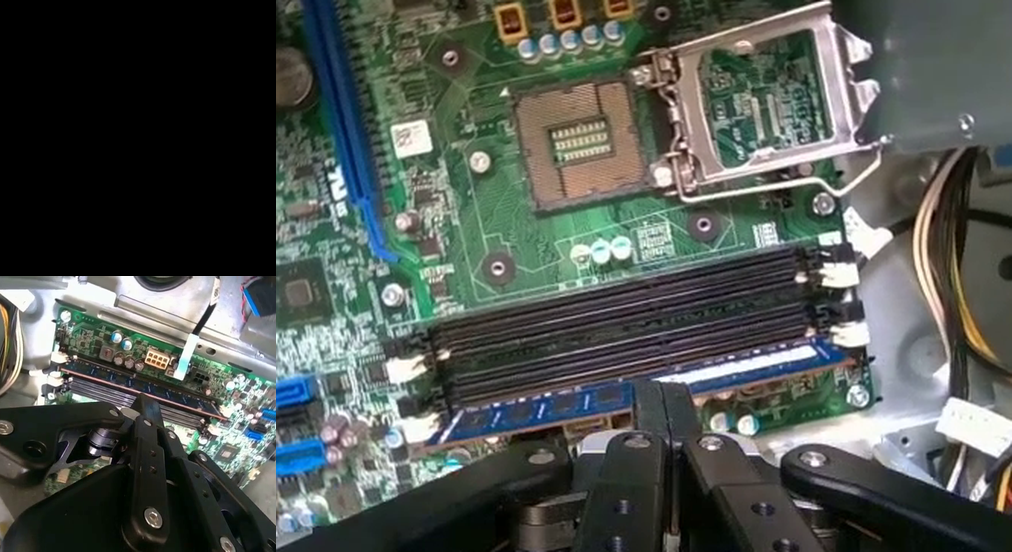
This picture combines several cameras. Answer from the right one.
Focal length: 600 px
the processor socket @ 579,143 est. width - 40 mm
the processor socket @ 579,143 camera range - 211 mm
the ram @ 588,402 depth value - 198 mm
